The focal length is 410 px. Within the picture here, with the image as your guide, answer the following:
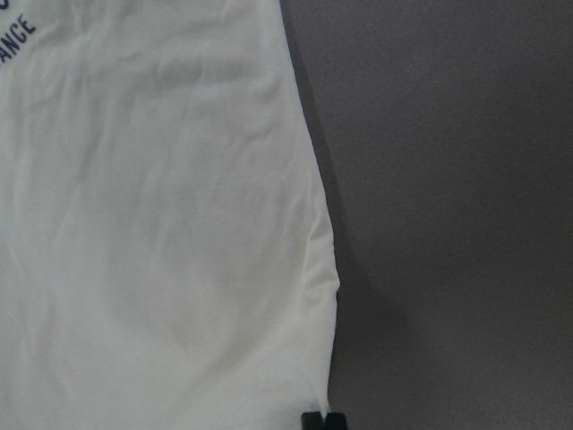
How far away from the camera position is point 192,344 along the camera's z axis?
20.4cm

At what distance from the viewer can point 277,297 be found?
19.8 cm

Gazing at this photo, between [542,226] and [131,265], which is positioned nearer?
[542,226]

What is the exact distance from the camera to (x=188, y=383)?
0.671 ft

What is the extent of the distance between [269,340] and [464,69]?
15.3 cm

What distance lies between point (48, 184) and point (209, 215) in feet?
0.285

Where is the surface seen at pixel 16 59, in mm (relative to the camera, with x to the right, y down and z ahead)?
(-139, -79, 212)

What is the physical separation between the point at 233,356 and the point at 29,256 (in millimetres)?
118

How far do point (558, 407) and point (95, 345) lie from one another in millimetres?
222

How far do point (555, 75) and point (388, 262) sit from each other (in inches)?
4.30

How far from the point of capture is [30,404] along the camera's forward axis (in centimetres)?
21.8

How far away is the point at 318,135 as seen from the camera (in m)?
0.194

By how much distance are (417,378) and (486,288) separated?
52 mm

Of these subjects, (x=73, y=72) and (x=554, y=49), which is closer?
(x=554, y=49)

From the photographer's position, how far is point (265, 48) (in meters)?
0.194

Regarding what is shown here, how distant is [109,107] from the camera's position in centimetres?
20.6

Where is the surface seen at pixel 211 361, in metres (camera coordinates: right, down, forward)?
(-0.037, 0.072, 0.203)

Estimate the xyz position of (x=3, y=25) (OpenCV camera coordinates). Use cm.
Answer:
(-14.5, -9.6, 21.0)

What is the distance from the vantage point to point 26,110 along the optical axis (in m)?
0.213

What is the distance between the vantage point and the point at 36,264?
0.703ft
